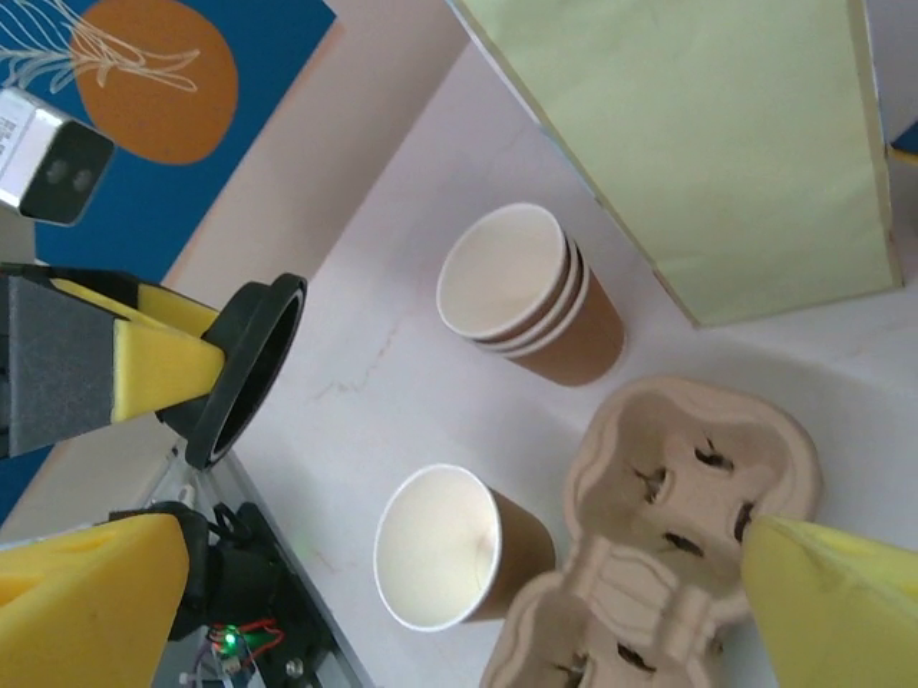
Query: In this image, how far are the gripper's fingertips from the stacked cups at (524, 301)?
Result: 23.8 centimetres away.
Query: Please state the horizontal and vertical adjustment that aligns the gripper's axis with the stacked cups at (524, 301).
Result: Shift 3.5 centimetres to the right and 5.1 centimetres down.
